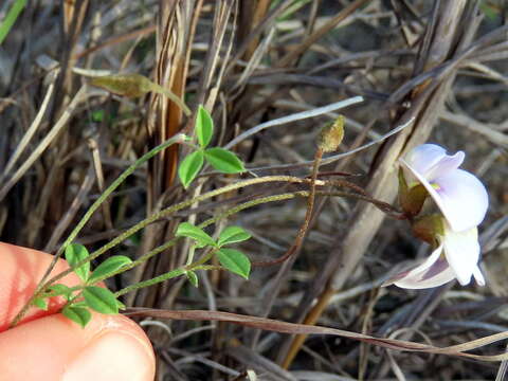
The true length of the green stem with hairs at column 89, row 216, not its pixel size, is 49mm.
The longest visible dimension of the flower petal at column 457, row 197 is 18mm.
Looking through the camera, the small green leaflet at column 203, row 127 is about 212mm away.
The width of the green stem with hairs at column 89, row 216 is 1mm.
